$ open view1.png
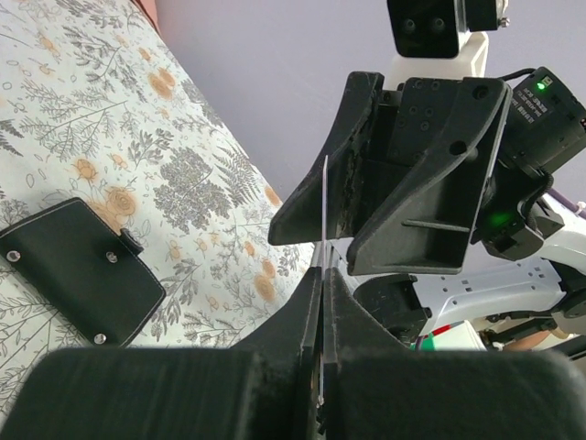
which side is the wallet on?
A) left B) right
A) left
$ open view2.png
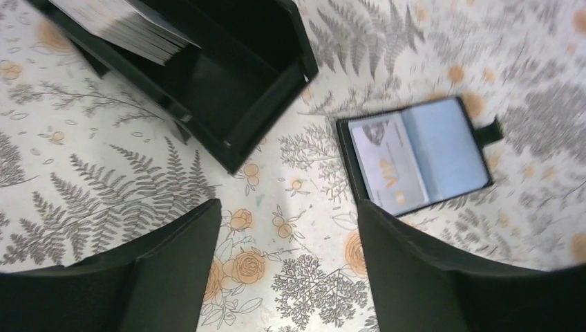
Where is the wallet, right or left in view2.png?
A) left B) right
B) right
